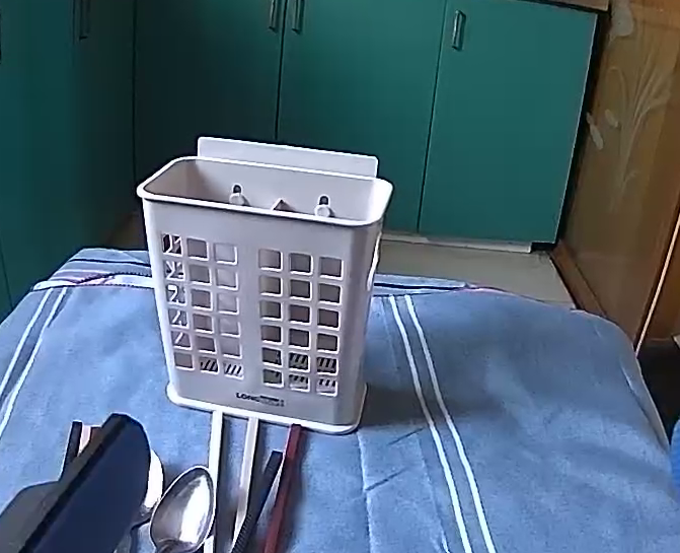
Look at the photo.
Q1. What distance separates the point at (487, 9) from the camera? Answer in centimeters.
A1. roughly 151.5cm

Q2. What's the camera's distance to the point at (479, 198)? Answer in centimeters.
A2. roughly 177.8cm

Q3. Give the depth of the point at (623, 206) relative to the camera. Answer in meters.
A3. roughly 1.382m

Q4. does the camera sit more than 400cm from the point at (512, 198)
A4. no

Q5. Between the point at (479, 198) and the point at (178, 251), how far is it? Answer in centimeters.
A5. roughly 151.0cm

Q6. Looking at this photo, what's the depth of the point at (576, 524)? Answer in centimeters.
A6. roughly 34.7cm

